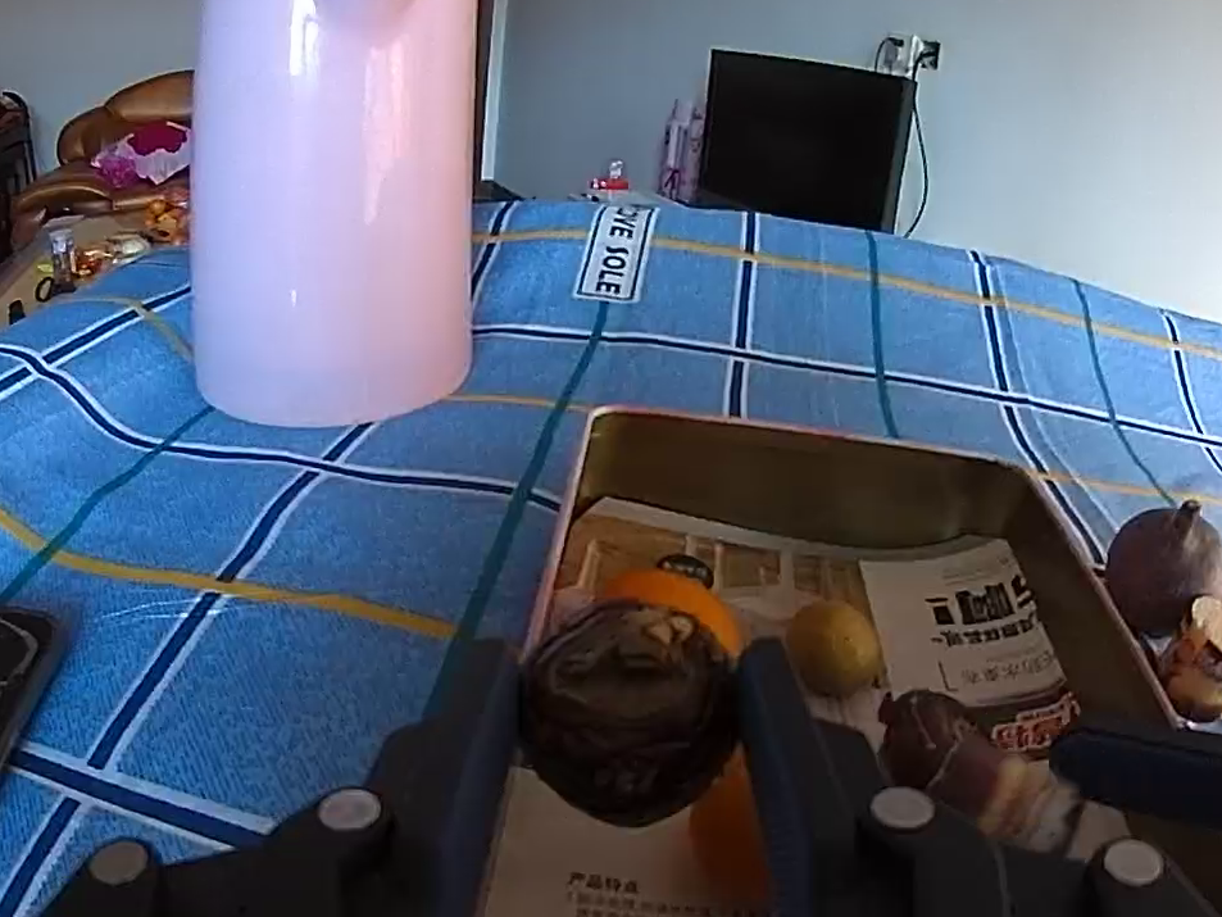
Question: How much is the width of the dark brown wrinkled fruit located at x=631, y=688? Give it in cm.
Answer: 3.3

